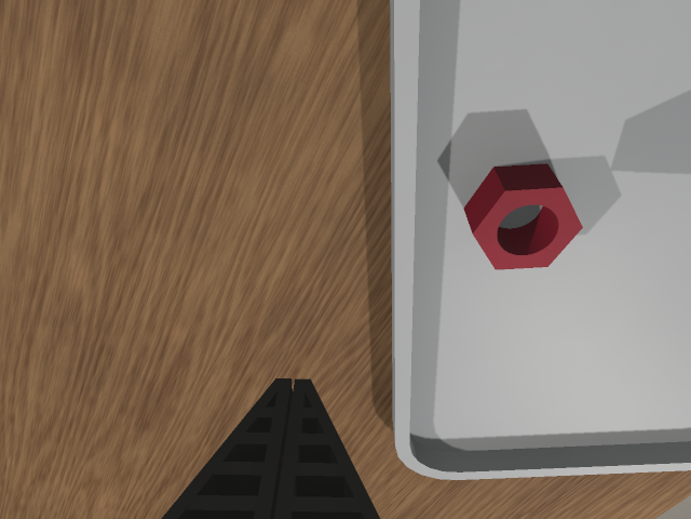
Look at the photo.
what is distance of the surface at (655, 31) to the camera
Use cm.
The image puts the surface at (655, 31) at a depth of 16.6cm.
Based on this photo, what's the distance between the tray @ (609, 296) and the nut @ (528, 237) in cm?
The actual distance between the tray @ (609, 296) and the nut @ (528, 237) is close to 5.5cm.
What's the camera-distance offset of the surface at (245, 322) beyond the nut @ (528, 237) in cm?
The depth gap between the nut @ (528, 237) and the farther surface at (245, 322) is 3.8cm.
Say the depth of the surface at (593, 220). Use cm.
The depth of the surface at (593, 220) is 20.6cm.
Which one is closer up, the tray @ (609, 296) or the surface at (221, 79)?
Of the two, the tray @ (609, 296) and the surface at (221, 79), the one nearest the camera is the surface at (221, 79).
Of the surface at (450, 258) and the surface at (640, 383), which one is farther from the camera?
When the surface at (640, 383) and the surface at (450, 258) are compared by camera distance, the farther is the surface at (640, 383).
